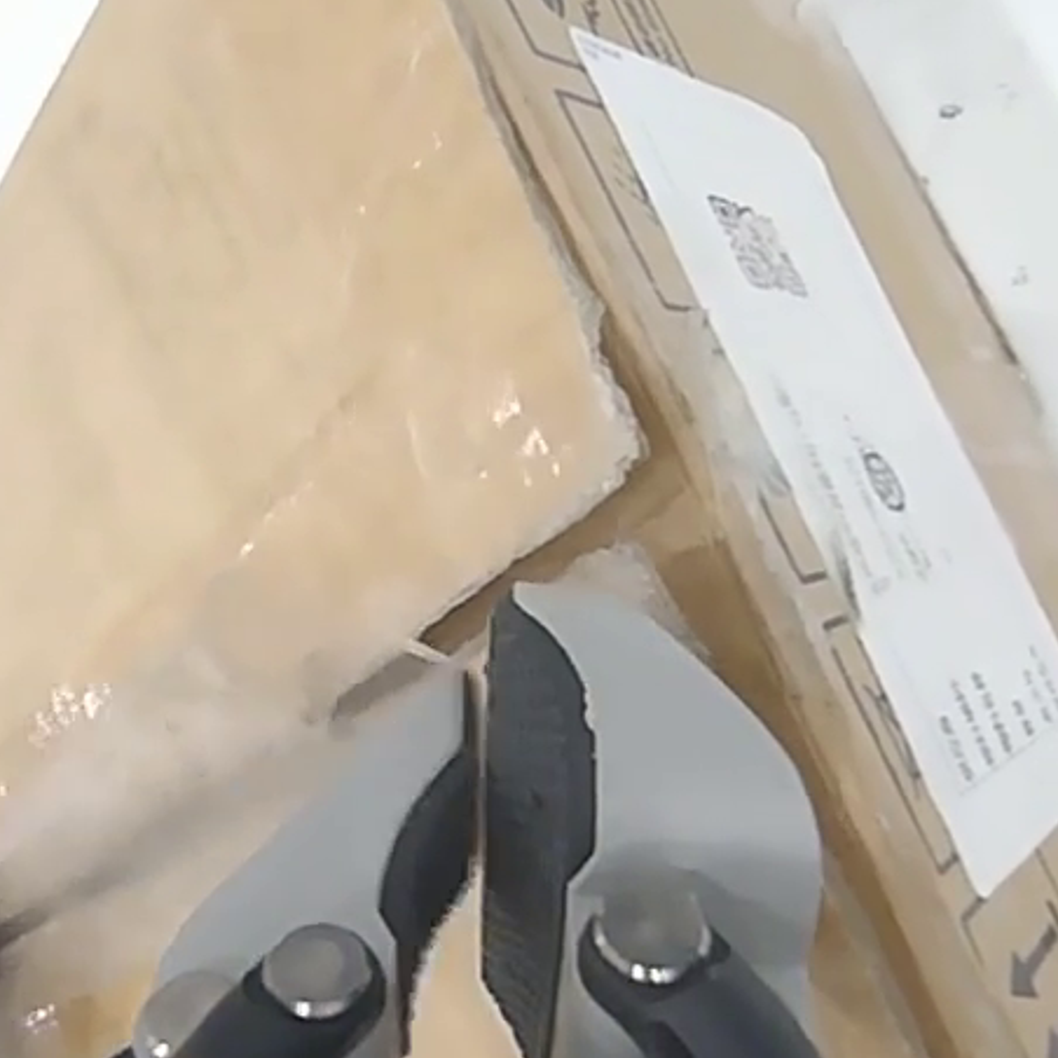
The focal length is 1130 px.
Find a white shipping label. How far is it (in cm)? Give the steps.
Location: (846, 417)
Edges: (692, 77), (1050, 835)
Size in pixels = √((1050 - 692)² + (835 - 77)²) = 838 px
Real size ≈ 12.8 cm
Distance = focal length · real size / size in pixels = 1130 · 12.8 / 838 = 17.3 cm
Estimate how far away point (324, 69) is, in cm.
13.2
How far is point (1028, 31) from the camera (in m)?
0.23
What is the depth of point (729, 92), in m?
0.18
